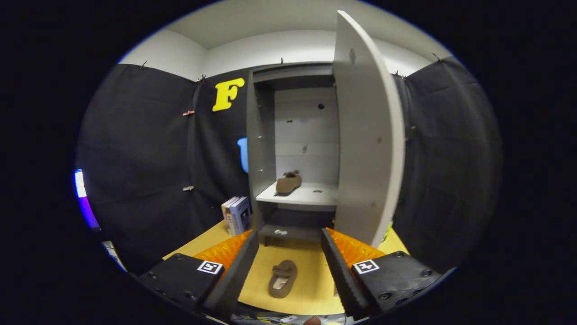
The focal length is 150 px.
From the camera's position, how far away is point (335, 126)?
2.405ft

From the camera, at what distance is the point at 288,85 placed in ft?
2.17

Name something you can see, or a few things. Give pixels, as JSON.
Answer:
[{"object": "floor", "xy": [311, 280]}]

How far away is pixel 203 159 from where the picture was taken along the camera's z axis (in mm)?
971

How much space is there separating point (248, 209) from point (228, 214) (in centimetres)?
13.2

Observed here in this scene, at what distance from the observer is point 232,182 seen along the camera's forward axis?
0.98 metres

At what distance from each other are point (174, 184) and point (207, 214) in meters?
0.39

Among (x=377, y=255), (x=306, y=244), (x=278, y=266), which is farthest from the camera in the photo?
(x=306, y=244)

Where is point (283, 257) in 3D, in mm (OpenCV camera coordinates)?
(-39, 473, 569)

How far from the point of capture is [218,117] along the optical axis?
91.9cm

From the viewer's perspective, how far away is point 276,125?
81.3 cm

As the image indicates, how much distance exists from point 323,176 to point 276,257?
542mm

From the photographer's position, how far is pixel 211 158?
93.7cm

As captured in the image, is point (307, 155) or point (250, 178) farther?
point (307, 155)

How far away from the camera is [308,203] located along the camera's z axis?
551 millimetres

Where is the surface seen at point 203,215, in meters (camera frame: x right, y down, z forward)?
(-0.735, 0.448, 1.013)

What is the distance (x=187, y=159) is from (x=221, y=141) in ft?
1.12
